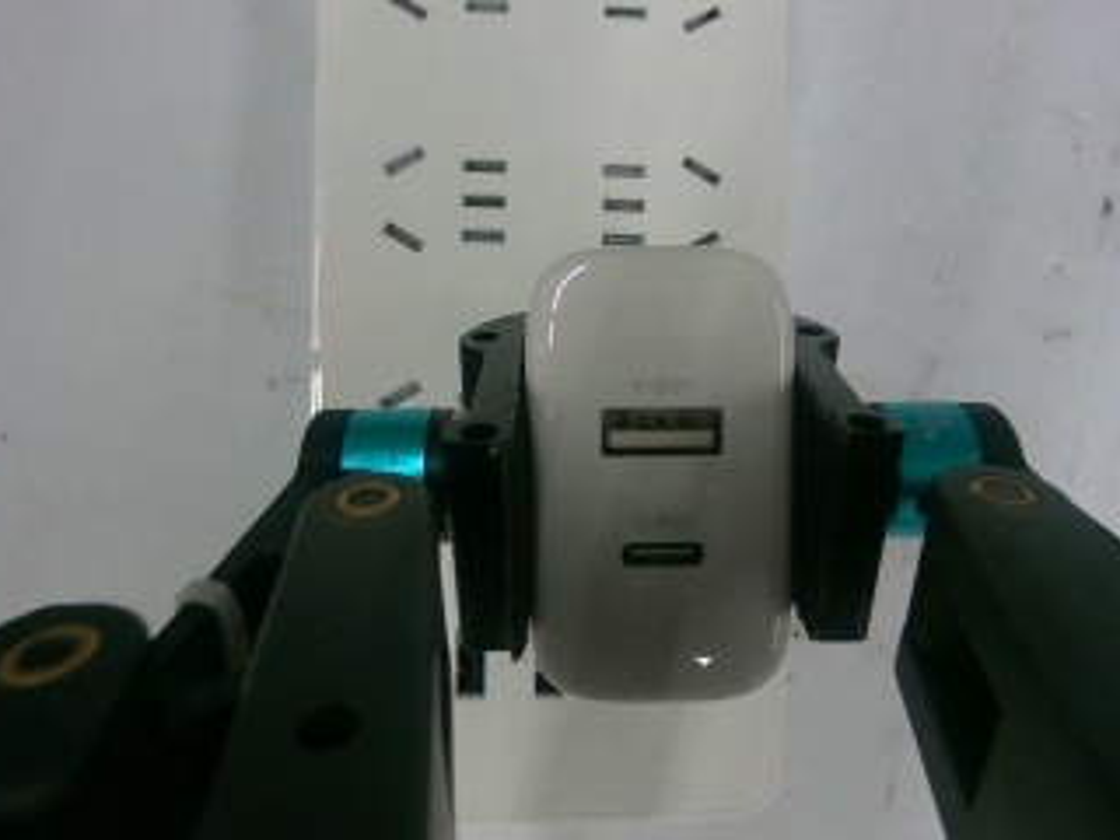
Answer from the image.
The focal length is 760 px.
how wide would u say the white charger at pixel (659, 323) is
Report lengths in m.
0.031 meters
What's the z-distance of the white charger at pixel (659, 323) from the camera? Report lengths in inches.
3.7 inches
